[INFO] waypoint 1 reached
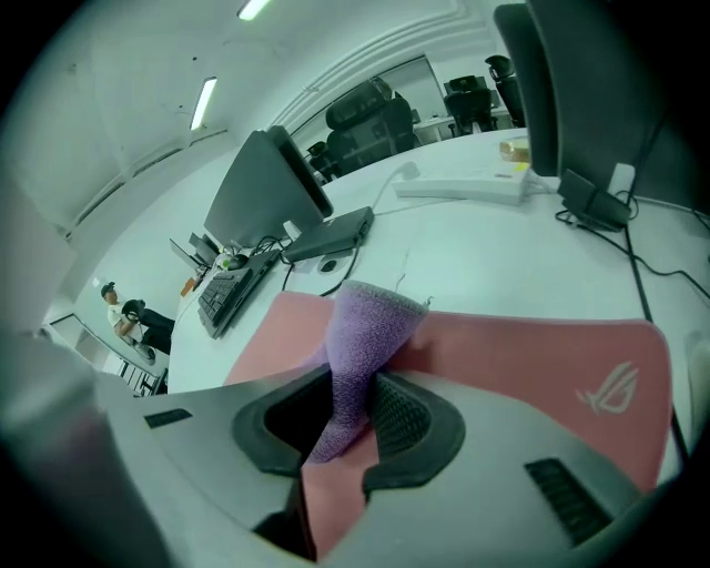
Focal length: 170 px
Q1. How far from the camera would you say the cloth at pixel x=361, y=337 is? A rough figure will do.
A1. Maybe 8 cm.

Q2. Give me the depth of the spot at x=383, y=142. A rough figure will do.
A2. 70 cm or so.

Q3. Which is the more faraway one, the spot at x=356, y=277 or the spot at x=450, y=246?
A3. The spot at x=356, y=277 is the more distant one.

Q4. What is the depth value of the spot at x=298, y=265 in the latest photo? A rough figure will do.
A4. That's 32 cm.

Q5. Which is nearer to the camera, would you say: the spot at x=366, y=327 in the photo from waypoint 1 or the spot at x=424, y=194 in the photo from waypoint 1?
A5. Should be the spot at x=366, y=327 in the photo from waypoint 1.

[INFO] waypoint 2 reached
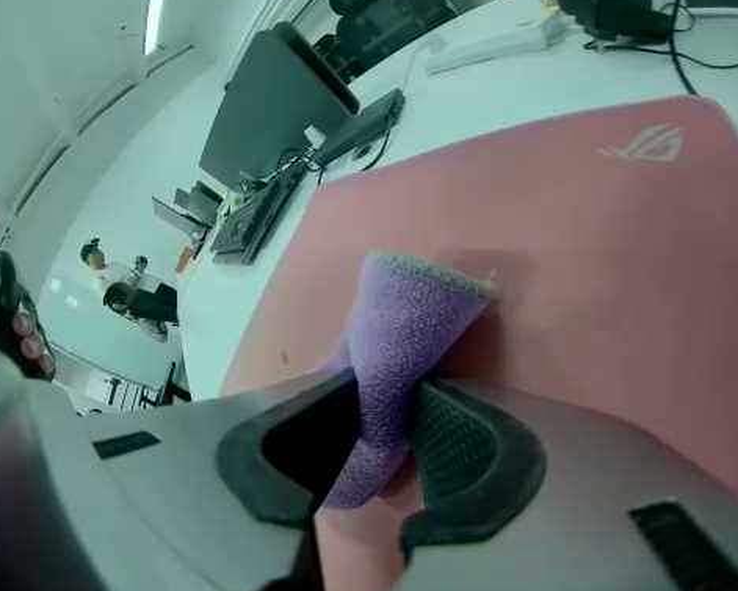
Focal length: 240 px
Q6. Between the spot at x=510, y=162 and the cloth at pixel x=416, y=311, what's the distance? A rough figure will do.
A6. approx 13 cm

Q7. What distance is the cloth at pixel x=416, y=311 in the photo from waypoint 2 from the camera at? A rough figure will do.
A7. It's roughly 9 cm from the lens.

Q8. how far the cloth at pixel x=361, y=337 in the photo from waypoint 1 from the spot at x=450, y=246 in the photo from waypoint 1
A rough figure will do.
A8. Looks like 15 cm.

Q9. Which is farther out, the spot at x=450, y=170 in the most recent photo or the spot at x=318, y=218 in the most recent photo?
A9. It's the spot at x=318, y=218 in the most recent photo.

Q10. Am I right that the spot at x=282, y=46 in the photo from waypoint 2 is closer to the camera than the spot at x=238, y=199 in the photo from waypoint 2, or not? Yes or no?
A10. yes

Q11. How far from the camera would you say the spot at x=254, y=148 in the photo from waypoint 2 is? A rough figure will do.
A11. 56 cm from the camera.

